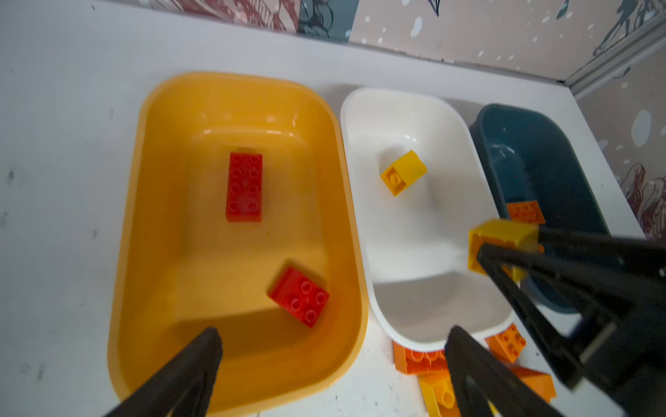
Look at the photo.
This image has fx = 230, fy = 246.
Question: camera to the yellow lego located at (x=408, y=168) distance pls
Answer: 0.274 meters

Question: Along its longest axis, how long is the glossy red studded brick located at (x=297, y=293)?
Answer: 0.046 meters

